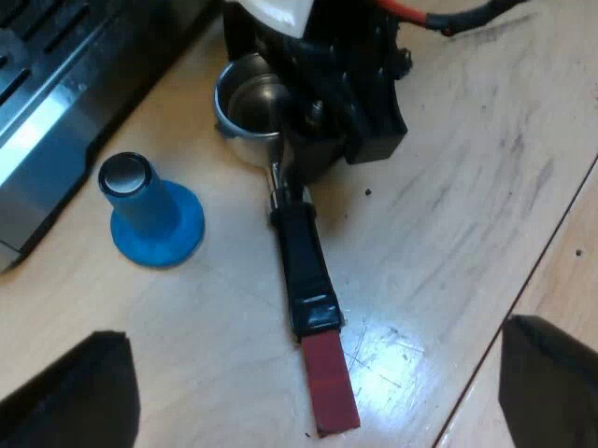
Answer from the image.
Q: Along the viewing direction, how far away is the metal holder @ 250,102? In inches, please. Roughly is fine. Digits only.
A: 13
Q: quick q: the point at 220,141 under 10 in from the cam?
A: Nope.
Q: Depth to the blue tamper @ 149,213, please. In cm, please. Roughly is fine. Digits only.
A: 27
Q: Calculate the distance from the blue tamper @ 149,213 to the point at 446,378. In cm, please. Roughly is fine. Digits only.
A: 17
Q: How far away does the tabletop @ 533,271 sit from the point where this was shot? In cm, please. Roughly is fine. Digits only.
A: 31
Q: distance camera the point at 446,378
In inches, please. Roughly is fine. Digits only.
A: 12
